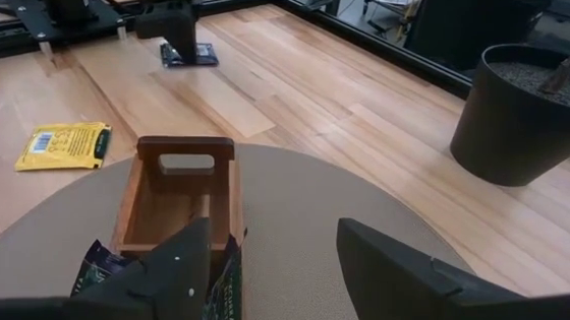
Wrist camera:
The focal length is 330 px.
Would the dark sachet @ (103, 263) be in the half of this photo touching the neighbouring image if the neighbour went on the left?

Yes.

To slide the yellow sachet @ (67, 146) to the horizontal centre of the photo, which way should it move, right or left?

Right.

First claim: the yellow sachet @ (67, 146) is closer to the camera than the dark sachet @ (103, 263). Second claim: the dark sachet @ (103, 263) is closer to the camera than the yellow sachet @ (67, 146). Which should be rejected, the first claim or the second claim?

The first claim.

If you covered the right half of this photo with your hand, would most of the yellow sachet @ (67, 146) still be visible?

Yes.

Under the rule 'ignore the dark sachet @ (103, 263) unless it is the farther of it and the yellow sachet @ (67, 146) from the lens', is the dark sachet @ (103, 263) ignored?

Yes.

